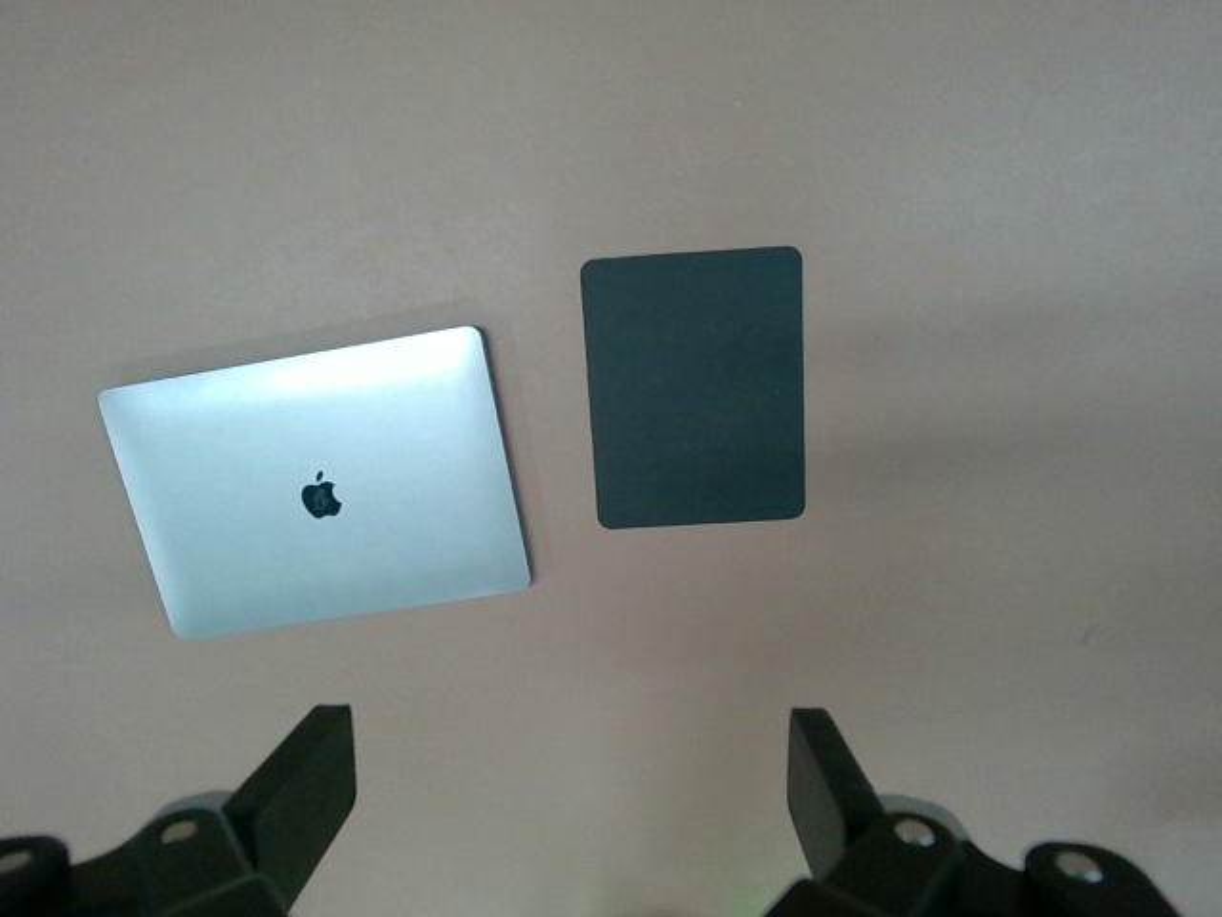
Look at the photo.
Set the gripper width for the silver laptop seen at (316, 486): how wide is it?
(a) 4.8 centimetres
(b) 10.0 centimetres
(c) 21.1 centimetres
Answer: (c) 21.1 centimetres
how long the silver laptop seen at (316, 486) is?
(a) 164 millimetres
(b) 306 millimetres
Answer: (b) 306 millimetres
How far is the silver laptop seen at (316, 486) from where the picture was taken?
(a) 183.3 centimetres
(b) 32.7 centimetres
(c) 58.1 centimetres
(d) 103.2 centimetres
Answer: (c) 58.1 centimetres
